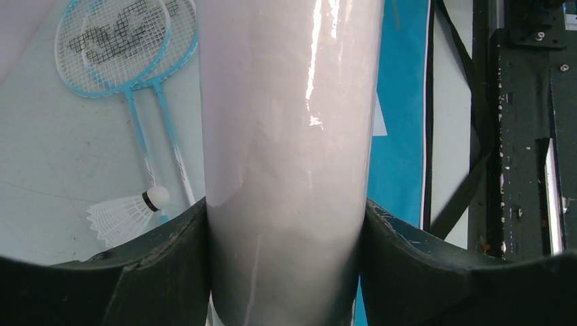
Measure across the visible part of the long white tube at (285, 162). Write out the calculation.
True size ≈ 5.5 cm
Opposite edges: (205, 162), (368, 162)
Size in the image = 368 − 205 = 163 px
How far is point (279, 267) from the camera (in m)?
0.09
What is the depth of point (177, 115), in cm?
41.3
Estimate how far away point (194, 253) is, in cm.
10.2
